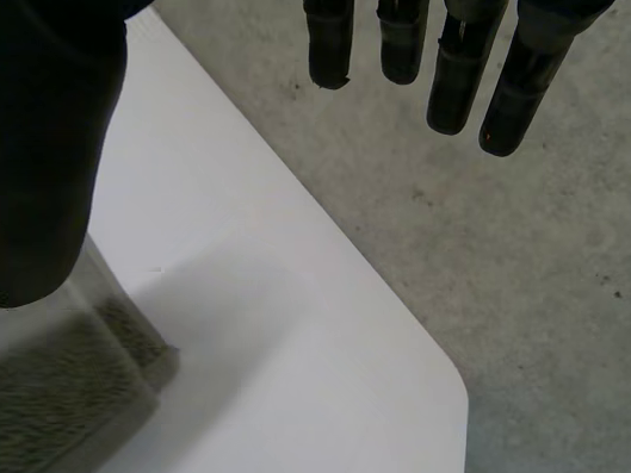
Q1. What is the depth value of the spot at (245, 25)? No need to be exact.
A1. 59 cm

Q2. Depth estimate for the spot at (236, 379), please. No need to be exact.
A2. 36 cm

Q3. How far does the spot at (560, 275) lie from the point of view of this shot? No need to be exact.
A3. 55 cm

